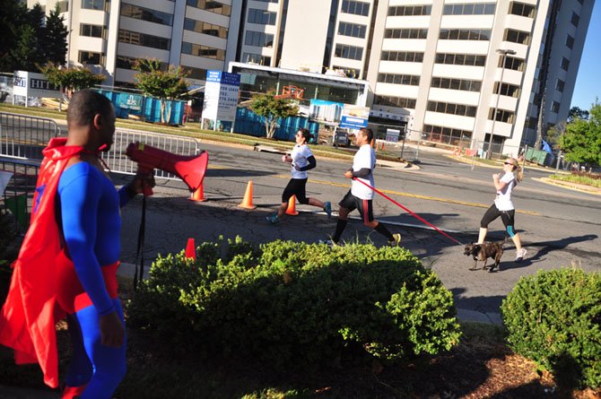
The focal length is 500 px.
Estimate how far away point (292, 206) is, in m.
9.62
